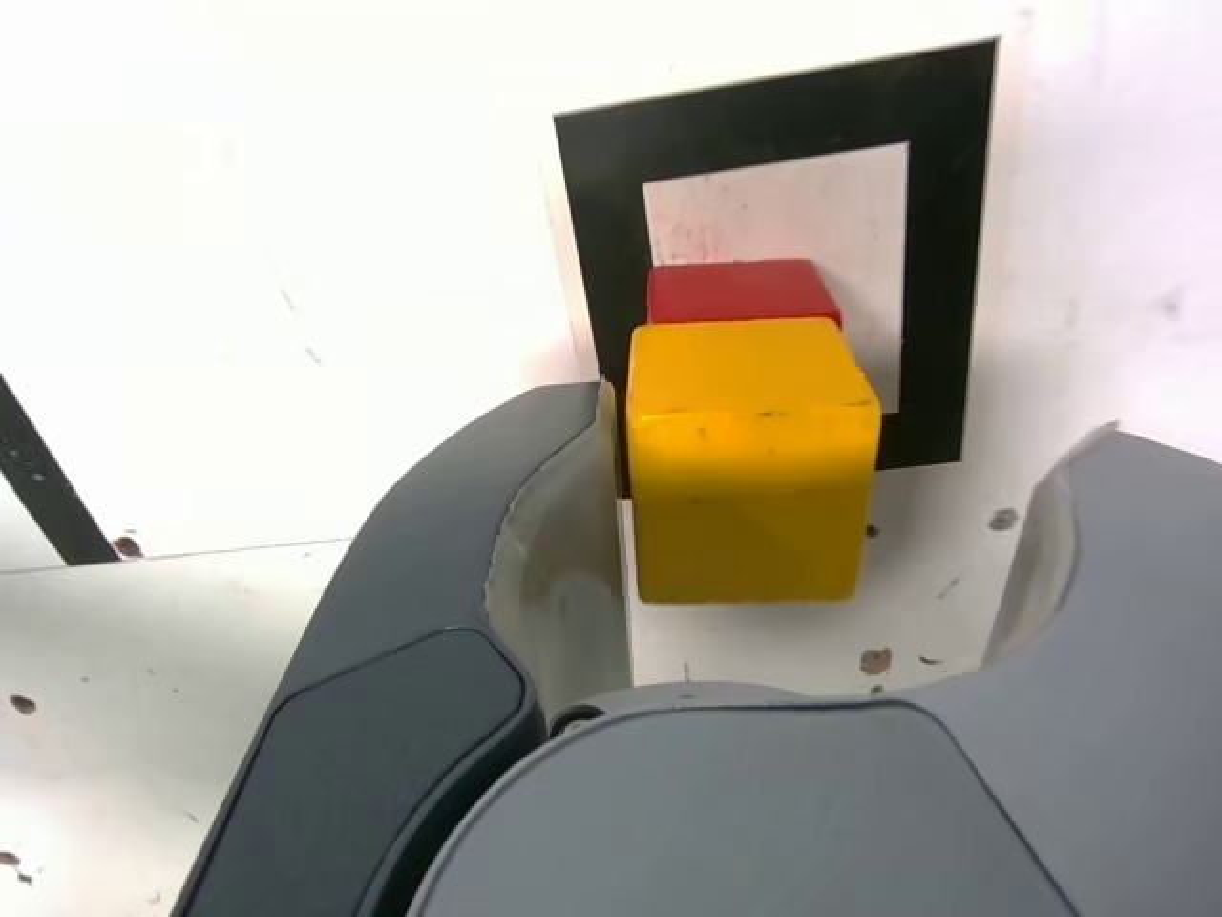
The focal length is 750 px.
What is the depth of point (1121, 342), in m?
0.19
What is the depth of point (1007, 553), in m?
0.23
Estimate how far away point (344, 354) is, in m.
0.20
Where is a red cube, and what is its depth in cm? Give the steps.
Position in the image: (743, 295)
Opposite edges: (648, 290), (831, 294)
Apparent size = sqrt((831 - 648)**2 + (294 - 290)**2) = 183 px
Real size ~ 4.0 cm
Depth = focal length * real size / apparent size = 750 * 4.0 / 183 = 16.4 cm
